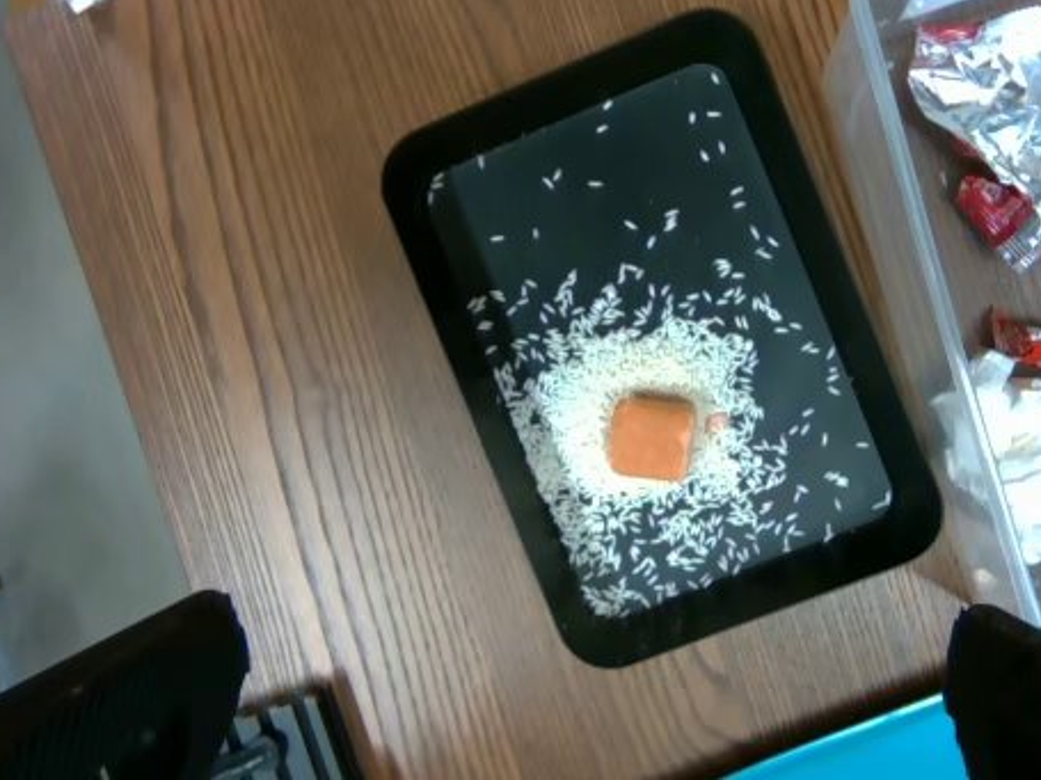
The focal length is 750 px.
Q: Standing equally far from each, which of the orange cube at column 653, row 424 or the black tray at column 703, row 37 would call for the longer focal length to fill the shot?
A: The orange cube
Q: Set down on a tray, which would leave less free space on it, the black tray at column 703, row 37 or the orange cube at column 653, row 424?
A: The black tray
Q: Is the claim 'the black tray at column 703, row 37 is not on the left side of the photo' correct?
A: Yes
